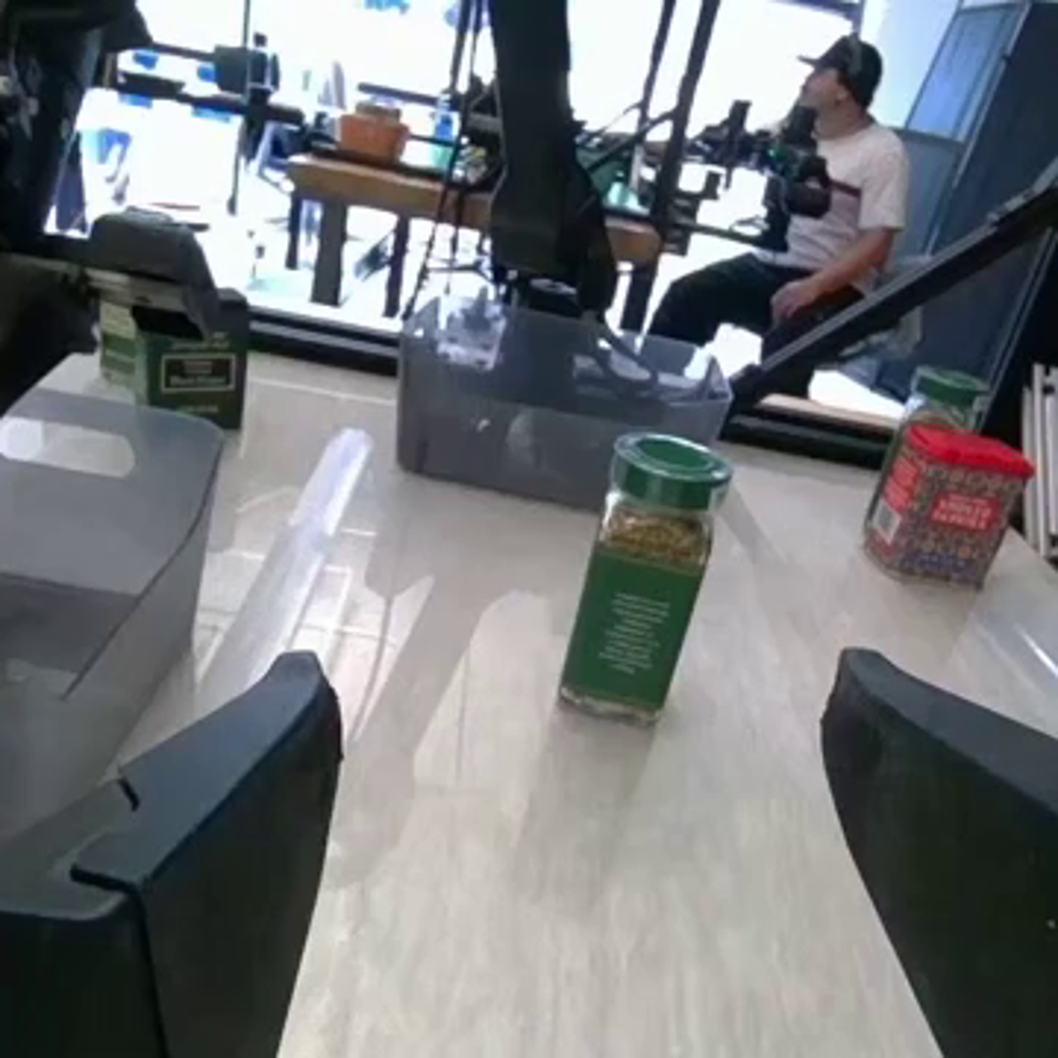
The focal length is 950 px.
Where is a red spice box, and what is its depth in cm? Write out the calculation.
Pixel: (956, 480)
Endpoints: (914, 574), (972, 436)
Size in pixels = √((972 - 914)² + (574 - 436)²) = 150 px
Real size ≈ 10.0 cm
Distance from the camera = focal length × real size / size in pixels = 950 × 10.0 / 150 = 63.3 cm
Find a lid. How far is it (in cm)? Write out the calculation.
Pixel: (668, 471)
Endpoints: (614, 457), (723, 484)
Size in pixels = √((723 - 614)² + (484 - 457)²) = 112 px
Real size ≈ 4.3 cm
Distance from the camera = focal length × real size / size in pixels = 950 × 4.3 / 112 = 36.5 cm
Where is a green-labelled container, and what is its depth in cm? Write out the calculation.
Pixel: (648, 559)
Endpoints: (613, 716), (678, 439)
Size in pixels = √((678 - 613)² + (716 - 439)²) = 285 px
Real size ≈ 12.5 cm
Distance from the camera = focal length × real size / size in pixels = 950 × 12.5 / 285 = 41.7 cm
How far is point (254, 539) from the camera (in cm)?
52.9
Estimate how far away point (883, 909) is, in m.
0.09
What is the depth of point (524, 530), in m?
0.60
